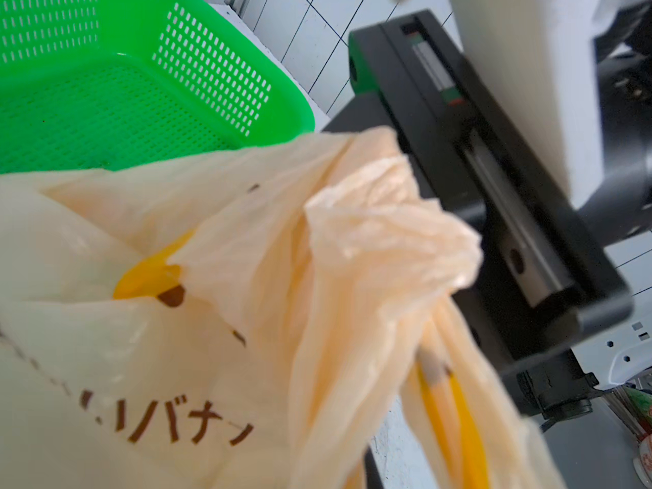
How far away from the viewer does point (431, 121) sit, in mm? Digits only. 87
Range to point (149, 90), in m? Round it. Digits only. 0.41
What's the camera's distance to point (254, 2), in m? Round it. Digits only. 0.70
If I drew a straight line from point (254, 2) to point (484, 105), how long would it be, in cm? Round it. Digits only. 76
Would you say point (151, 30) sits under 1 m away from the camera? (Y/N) Y.
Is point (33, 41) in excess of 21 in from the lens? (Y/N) N.
